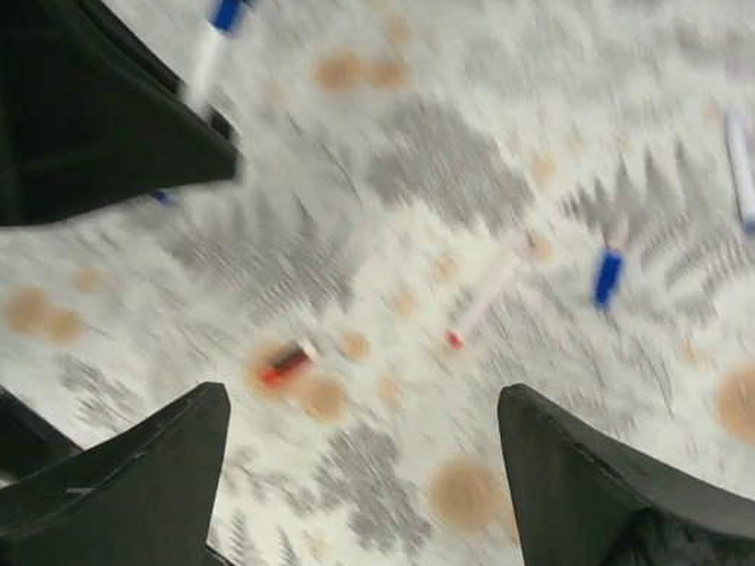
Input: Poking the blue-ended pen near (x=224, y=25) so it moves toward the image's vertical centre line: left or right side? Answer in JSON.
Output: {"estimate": "left"}
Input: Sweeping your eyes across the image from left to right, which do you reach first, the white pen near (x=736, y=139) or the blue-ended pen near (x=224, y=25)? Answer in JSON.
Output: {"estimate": "the blue-ended pen"}
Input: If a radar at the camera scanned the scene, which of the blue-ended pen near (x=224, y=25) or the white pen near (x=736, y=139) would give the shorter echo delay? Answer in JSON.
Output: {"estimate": "the blue-ended pen"}
